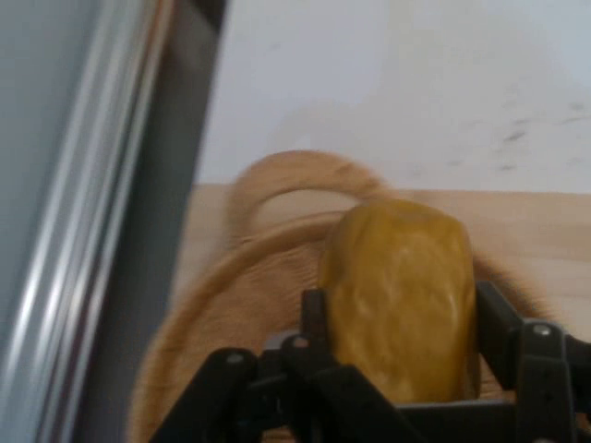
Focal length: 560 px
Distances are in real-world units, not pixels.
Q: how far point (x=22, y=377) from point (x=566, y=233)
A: 348 millimeters.
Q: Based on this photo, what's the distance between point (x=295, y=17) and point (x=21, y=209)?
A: 260 millimeters.
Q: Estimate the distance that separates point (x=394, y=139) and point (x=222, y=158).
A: 131 millimeters.
